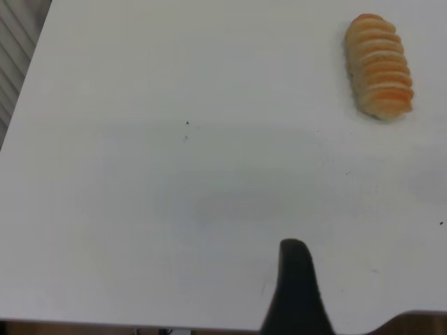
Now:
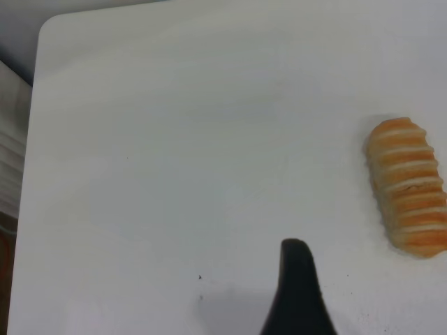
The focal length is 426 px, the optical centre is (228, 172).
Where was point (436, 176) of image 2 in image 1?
[401, 54]
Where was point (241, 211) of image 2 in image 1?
[229, 79]
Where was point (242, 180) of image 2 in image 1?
[233, 57]
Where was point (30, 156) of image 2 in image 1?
[45, 23]
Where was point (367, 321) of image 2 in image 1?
[331, 165]
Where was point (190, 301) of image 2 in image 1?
[175, 140]
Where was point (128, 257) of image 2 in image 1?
[123, 104]
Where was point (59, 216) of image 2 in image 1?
[64, 68]
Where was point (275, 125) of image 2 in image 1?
[267, 21]
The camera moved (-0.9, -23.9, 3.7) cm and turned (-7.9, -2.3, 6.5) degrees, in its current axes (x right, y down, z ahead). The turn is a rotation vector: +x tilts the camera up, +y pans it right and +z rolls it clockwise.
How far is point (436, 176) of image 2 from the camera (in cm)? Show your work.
Same point in image 1: (401, 54)
Lens distortion: small
Corrected for the turn = (401, 54) rotated by (7.9, 2.3, -6.5) degrees = (412, -37)
Parallax in y = -37 - 176 = -213 px
Pixels from centre = -37 - 172 = -209 px
Depth = (focal length × move down - pixels from centre × move ahead) / parallax = (426 × (-23.9) - (-209) × 3.7) / (-213) = (-10181.4 - (-773.3)) / (-213) = -9408.1 / (-213) = 44.2 cm
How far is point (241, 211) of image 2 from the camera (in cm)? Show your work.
Same point in image 1: (229, 79)
Lens distortion: small
Corrected for the turn = (229, 79) rotated by (7.9, 2.3, -6.5) degrees = (232, 15)
Parallax in y = 15 - 211 = -196 px
Pixels from centre = 15 - 172 = -157 px
Depth = (focal length × move down - pixels from centre × move ahead) / parallax = (426 × (-23.9) - (-157) × 3.7) / (-196) = (-10181.4 - (-580.9)) / (-196) = -9600.5 / (-196) = 49.0 cm
